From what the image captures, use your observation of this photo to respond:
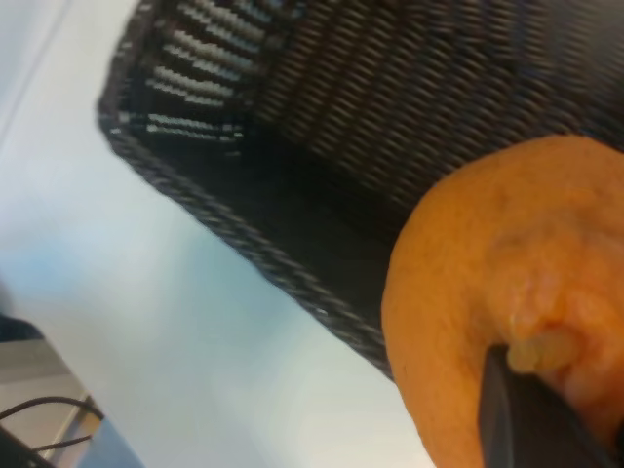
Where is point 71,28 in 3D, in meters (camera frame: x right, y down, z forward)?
(-0.236, -0.188, 0.490)

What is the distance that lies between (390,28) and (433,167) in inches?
4.02

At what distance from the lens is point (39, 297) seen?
0.482 m

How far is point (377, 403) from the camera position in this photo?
13.37 inches

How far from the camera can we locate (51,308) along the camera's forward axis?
474 mm

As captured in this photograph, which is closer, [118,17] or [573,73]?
[573,73]

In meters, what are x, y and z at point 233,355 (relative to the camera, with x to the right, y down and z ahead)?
(-0.064, 0.104, 0.391)

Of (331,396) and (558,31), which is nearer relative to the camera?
(558,31)

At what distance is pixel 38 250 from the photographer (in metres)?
0.486

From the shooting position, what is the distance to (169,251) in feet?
1.390

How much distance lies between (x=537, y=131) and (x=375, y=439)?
224 mm

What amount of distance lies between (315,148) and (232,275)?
121 millimetres

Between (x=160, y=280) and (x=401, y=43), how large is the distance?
26.9cm

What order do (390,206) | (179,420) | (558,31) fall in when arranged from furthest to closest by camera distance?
(179,420)
(390,206)
(558,31)

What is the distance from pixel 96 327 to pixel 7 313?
11.6 centimetres

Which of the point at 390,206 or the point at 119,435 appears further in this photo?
the point at 119,435

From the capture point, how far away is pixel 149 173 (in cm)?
28.5

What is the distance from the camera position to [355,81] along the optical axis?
1.161 ft

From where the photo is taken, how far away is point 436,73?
331 mm

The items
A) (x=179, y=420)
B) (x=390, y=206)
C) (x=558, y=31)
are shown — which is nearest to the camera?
(x=558, y=31)

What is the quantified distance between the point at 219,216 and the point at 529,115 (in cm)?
19.5

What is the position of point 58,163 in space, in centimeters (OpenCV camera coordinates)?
(-24.5, -5.7, 48.3)

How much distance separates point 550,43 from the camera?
28.8cm
